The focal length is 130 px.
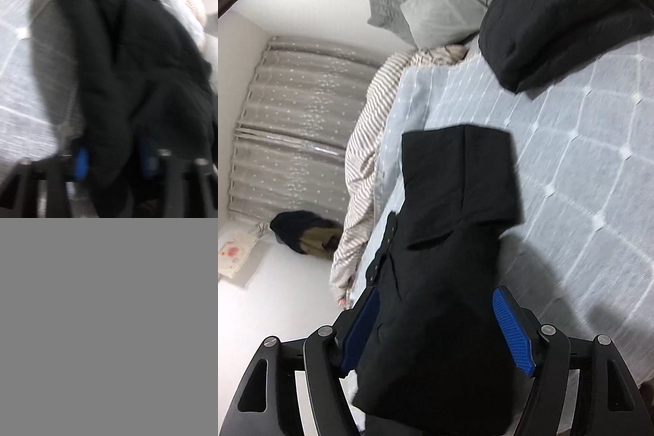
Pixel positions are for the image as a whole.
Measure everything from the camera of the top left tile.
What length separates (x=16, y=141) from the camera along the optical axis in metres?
0.082

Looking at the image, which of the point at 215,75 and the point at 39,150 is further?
the point at 215,75

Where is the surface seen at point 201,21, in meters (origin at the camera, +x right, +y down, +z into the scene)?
(0.746, -0.685, 0.703)

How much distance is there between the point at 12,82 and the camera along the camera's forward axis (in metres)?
0.085

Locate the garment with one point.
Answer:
(129, 55)

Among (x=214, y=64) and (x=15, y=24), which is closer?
(x=15, y=24)

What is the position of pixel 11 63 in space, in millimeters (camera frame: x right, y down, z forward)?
(-82, -35, 84)

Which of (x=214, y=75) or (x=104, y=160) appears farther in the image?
(x=214, y=75)

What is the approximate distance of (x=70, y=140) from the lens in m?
0.114

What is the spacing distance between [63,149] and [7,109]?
57 mm

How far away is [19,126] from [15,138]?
0.010 meters

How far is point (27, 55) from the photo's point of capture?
0.095m

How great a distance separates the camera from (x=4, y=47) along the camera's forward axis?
0.077 metres

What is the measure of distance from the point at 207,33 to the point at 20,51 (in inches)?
66.83

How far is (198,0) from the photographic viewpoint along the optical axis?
585 millimetres

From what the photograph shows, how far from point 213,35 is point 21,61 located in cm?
179.3

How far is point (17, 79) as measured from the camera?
8.9 cm
